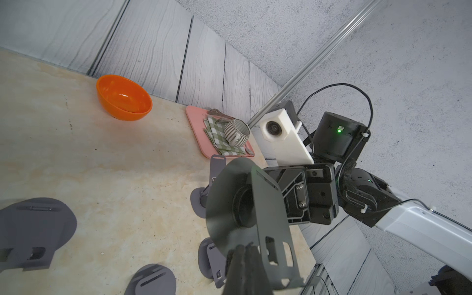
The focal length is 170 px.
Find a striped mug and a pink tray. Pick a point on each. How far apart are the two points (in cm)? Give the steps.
Striped mug: pixel (236, 129), depth: about 61.9 cm
Pink tray: pixel (197, 114), depth: about 63.2 cm
Offset in the image plane: about 16.2 cm
Depth offset = 63.2 - 61.9 = 1.3 cm
Total distance = sqrt(offset in the image plane^2 + depth offset^2) = sqrt(16.2^2 + 1.3^2) = 16.3 cm
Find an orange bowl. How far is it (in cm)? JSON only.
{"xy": [123, 97], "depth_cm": 41.5}
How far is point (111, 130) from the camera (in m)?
0.378
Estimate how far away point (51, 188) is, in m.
0.266
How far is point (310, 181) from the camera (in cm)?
20.5
